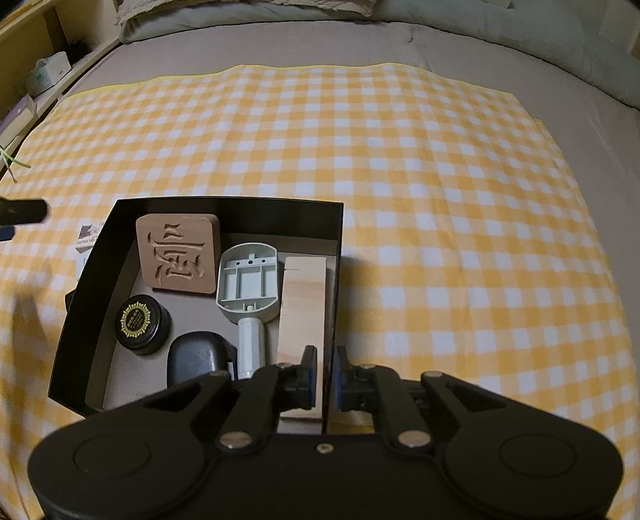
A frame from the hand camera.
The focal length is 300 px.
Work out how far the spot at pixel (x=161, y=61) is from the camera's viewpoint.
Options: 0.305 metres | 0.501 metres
0.501 metres
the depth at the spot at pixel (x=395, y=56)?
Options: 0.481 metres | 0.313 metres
0.481 metres
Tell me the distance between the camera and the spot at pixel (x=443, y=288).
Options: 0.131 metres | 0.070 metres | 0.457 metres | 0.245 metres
0.245 metres
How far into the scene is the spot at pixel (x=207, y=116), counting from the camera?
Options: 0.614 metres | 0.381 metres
0.381 metres
